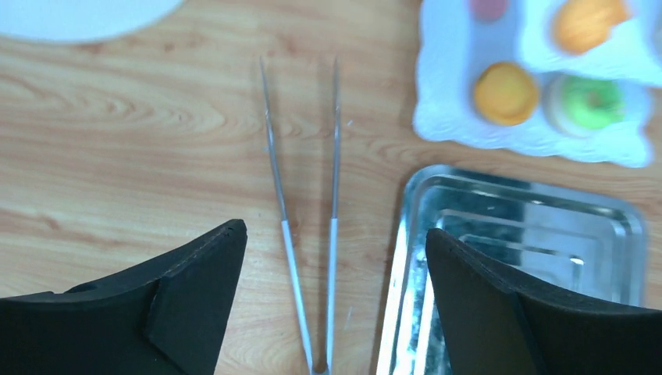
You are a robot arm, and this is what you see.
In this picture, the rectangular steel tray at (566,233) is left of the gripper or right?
Right, that's it.
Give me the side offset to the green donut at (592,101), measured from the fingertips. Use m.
Close to 0.246 m right.
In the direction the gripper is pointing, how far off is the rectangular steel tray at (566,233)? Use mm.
109 mm forward.
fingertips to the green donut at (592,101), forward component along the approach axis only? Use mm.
Something like 198 mm.
